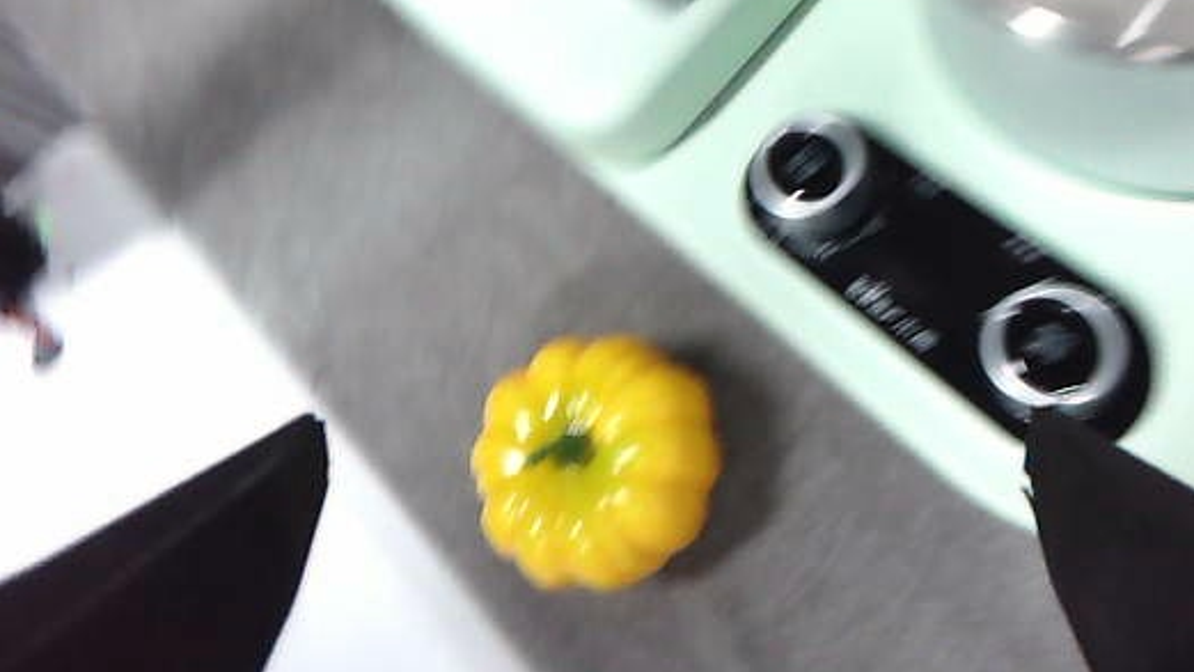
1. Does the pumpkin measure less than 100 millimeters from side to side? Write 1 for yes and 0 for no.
1
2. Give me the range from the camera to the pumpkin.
~318 millimeters
